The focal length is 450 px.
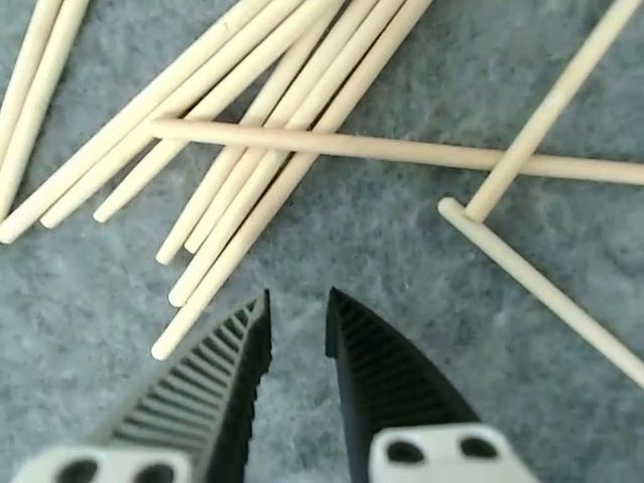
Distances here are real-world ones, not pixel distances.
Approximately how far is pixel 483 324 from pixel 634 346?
44 mm

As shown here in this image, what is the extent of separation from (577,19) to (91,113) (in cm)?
13.7

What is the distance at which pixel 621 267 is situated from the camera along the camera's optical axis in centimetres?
12.9

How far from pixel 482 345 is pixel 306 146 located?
0.078m

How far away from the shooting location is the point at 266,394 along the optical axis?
0.143m

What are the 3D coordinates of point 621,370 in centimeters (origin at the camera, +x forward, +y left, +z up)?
(13.4, -8.8, -3.7)

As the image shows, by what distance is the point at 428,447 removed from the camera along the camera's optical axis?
0.241 ft

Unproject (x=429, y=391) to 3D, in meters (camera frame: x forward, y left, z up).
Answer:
(0.090, -0.021, -0.029)

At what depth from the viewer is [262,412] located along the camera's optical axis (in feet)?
0.471

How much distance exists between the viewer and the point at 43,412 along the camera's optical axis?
149mm

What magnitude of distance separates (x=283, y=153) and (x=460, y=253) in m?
0.058

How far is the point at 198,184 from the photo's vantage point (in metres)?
0.133

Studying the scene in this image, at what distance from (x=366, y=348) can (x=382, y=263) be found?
0.036 metres

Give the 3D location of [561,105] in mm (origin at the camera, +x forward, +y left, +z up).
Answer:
(122, -64, 37)

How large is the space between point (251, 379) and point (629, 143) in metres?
0.117

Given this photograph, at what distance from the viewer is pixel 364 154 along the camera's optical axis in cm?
12.6

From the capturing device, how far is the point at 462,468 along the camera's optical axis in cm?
7.0

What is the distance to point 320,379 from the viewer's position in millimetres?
141
